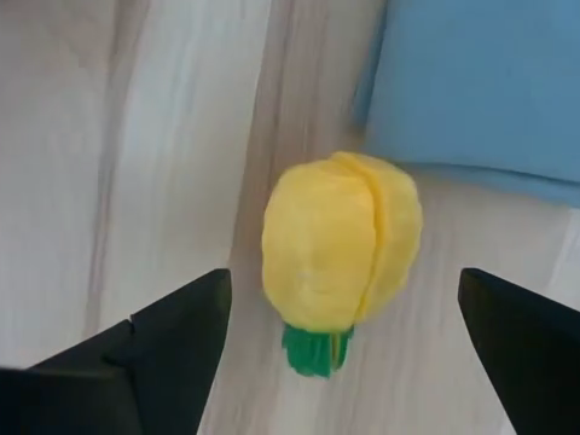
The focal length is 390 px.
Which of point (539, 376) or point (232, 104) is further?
point (232, 104)

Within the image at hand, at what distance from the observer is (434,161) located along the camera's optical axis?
12.9 cm

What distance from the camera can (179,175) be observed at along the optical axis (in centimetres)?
13.4

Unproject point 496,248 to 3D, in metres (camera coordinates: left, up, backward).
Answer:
(-0.085, -0.013, -0.155)

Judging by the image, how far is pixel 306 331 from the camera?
0.407ft

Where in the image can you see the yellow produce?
(340, 256)

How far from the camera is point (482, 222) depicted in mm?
152

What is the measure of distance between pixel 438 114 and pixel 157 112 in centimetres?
9.0

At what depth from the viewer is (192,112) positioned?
0.130 meters

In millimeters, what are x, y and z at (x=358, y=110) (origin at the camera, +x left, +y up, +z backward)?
(-24, 37, -136)

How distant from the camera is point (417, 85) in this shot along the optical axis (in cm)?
11.7

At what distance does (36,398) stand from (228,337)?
10.9 cm

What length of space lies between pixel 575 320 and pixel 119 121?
0.437ft

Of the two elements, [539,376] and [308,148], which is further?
[308,148]

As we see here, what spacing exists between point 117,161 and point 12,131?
0.031m

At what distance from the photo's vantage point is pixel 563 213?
15.6 cm

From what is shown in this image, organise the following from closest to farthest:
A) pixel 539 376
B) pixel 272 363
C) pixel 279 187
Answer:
pixel 539 376, pixel 279 187, pixel 272 363

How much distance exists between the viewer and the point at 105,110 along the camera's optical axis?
0.418 ft
